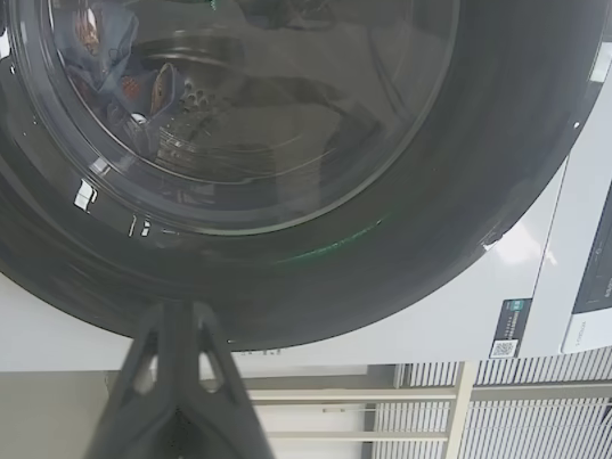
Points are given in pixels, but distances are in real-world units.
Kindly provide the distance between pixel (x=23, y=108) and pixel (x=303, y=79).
approximately 21.1 cm

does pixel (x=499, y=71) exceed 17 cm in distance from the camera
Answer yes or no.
yes

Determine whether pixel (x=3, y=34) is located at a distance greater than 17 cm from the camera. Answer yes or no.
yes

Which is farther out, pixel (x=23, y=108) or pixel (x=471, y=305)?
pixel (x=471, y=305)

